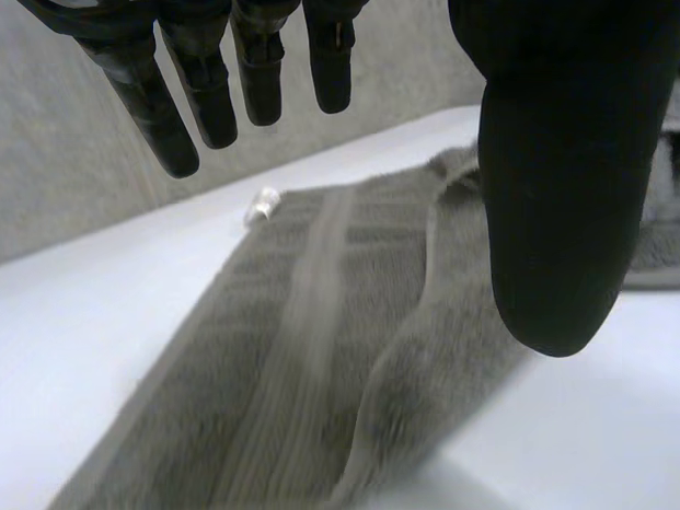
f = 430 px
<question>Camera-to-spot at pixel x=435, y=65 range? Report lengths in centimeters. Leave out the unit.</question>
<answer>89.4</answer>
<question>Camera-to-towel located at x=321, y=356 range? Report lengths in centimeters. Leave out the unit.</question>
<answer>21.5</answer>
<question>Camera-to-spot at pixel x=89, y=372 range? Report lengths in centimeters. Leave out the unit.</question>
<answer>25.3</answer>
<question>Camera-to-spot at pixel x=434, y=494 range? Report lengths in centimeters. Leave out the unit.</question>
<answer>14.3</answer>
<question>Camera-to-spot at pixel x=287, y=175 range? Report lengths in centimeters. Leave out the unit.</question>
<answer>65.9</answer>
